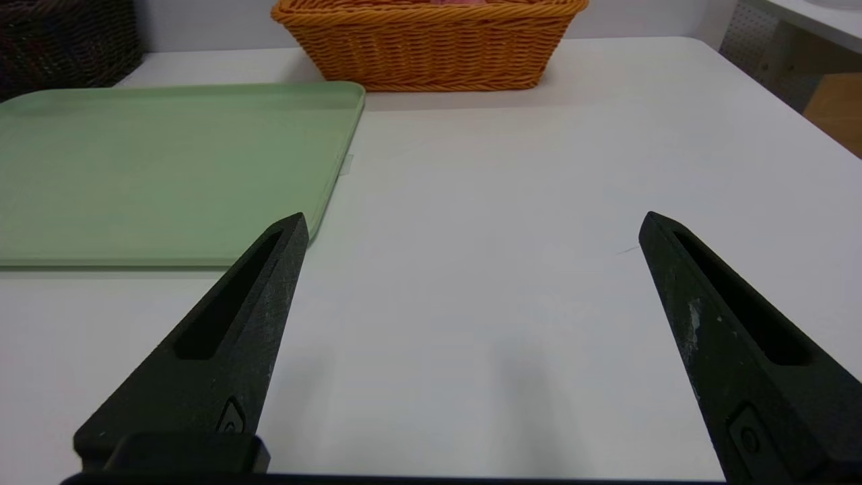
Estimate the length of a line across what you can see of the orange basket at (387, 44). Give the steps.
Physical size ≈ 24.2 cm
Edges: (301, 45), (556, 45)
Size in the image = 556 - 301 = 255 px
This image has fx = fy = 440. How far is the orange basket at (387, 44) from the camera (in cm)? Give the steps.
Depth = focal length * physical size / size in the image = 440 * 24.2 / 255 = 41.8 cm
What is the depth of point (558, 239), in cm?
27.8
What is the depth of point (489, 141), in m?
0.374
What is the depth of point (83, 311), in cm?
25.0
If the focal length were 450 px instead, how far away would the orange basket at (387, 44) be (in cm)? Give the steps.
Depth = focal length * physical size / size in the image = 450 * 24.2 / 255 = 42.7 cm
